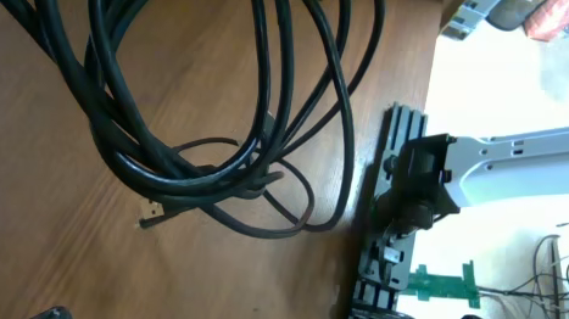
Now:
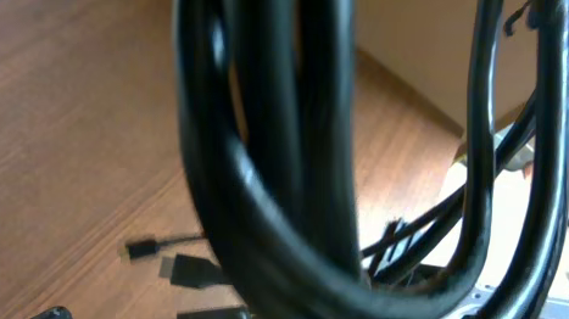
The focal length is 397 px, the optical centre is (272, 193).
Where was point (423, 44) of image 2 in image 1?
out of view
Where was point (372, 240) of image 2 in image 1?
[367, 133]
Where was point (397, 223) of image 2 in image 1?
[393, 109]
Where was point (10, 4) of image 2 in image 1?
out of view
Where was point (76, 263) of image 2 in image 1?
[79, 237]
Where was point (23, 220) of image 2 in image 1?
[14, 211]
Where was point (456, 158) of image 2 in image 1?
[442, 25]
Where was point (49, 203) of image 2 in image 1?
[33, 187]
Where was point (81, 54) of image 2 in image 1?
[13, 27]
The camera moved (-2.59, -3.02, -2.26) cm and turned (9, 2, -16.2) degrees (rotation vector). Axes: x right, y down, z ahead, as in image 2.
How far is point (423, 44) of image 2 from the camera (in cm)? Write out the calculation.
In image 1: out of view, so can't triangulate
Estimated depth ≈ 82.8 cm
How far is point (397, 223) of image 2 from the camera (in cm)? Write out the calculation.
In image 1: (393, 109)
Lens distortion: small
Corrected for the turn = (393, 109) rotated by (-9, -2, 16.2) degrees = (386, 206)
Disparity in y = 206 − 223 = -17 px
Pixels from centre = 206 − 193 = 13 px
Depth = (focal length × move down − pixels from centre × move ahead) / disparity = (397 × (-3.02) − 13 × (-2.26)) / (-17) = (-1198.94 − (-29.38)) / (-17) = -1169.56 / (-17) = 68.8 cm
